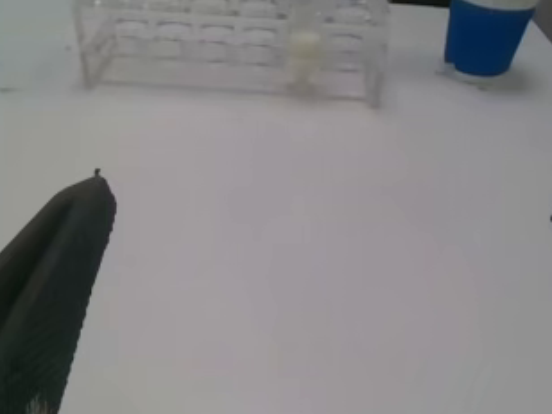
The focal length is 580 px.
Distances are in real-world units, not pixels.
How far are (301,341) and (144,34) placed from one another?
0.316 meters

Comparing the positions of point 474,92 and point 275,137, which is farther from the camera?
point 474,92

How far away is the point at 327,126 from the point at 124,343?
0.236 meters

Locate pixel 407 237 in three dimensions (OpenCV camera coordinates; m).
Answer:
(0.079, 0.018, 0.347)

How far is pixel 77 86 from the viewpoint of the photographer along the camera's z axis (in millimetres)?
475

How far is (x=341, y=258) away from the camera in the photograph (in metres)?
0.330

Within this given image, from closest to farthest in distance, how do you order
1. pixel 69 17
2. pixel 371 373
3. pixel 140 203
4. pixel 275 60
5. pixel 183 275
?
1. pixel 371 373
2. pixel 183 275
3. pixel 140 203
4. pixel 275 60
5. pixel 69 17

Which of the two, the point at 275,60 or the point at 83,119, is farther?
the point at 275,60

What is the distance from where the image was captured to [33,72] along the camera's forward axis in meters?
0.491

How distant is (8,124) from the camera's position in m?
0.426

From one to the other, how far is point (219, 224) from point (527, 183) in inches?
8.42

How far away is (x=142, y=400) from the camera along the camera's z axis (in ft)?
0.829

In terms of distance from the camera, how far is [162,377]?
26.2 centimetres

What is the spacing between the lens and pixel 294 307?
0.299m

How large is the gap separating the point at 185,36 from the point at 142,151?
0.129m

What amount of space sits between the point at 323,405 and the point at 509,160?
0.252 metres

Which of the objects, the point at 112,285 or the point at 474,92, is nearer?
the point at 112,285

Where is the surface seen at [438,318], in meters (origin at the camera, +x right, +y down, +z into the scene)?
(0.084, 0.057, 0.297)

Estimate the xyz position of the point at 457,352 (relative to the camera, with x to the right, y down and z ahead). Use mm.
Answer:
(89, 71, 281)

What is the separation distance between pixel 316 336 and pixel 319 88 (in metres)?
0.260

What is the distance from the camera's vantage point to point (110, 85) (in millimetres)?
478

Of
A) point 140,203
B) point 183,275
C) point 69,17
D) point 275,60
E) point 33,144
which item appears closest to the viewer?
point 183,275

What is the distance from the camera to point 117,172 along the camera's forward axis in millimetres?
384
